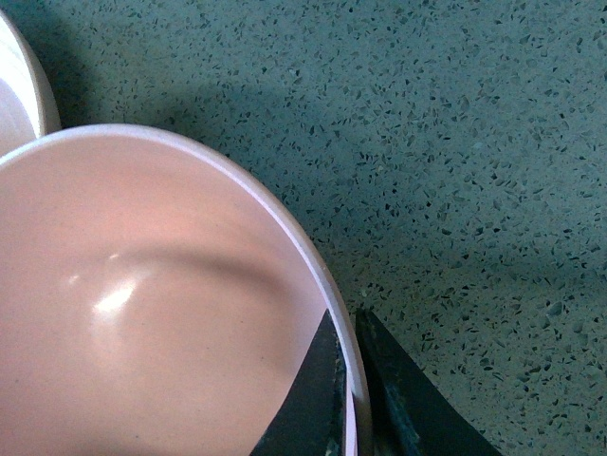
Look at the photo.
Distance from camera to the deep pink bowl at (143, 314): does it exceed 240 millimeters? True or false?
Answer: false
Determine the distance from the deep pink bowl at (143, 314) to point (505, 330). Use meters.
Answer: 0.128 meters
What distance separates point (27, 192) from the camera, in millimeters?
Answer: 101 millimeters
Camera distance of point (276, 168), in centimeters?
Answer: 15.1 centimeters
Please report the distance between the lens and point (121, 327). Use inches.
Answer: 5.5 inches
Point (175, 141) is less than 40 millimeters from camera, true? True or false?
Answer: false
